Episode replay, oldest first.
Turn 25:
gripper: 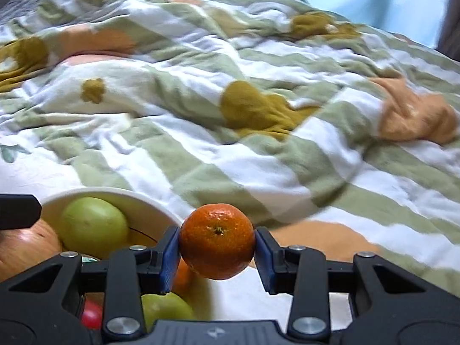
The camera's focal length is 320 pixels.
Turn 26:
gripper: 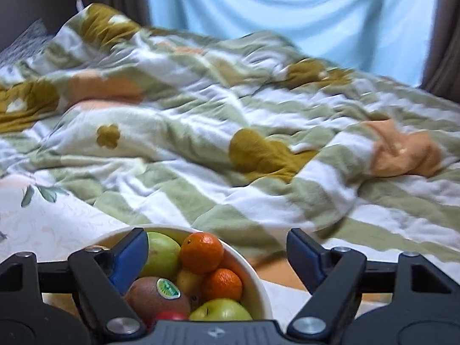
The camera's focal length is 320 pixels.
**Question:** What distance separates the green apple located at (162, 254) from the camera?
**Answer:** 248 mm

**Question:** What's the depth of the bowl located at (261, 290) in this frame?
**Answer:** 233 mm

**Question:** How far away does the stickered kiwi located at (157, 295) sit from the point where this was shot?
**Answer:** 207 mm

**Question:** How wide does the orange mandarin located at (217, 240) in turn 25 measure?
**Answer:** 31 mm

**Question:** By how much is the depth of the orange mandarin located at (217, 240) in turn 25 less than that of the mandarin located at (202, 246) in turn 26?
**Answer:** 129 mm

